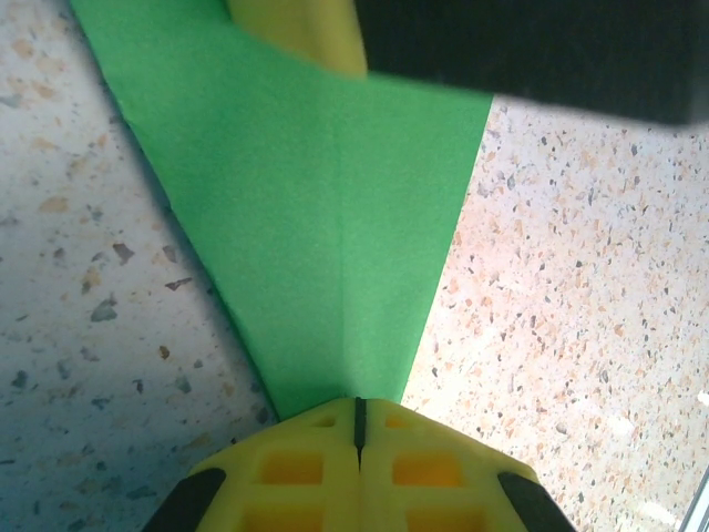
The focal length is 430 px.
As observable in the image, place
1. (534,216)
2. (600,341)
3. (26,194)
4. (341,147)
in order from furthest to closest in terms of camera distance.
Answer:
(600,341) > (534,216) > (341,147) > (26,194)

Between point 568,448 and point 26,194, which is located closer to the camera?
point 26,194

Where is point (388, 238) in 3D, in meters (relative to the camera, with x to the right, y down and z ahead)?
(0.007, -0.006, 0.095)

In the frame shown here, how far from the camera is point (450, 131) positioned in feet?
0.33

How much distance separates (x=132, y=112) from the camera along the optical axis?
0.223 feet

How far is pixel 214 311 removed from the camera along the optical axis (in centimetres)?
7.8

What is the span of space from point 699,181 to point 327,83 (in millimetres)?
168

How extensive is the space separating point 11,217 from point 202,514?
0.05m

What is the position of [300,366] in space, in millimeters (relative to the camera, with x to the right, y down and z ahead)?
(-11, 20, 87)

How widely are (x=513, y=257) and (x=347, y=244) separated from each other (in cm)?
5.3

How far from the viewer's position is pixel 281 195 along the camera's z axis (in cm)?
8.1

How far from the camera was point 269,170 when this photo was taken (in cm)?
7.9

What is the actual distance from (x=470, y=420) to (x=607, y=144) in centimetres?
9.7

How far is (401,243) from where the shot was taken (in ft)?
0.32

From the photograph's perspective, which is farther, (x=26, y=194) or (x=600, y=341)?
(x=600, y=341)

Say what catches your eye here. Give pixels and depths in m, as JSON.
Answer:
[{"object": "paper", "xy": [321, 222], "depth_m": 0.086}]

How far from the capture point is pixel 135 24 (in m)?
0.07

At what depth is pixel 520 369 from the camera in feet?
0.41
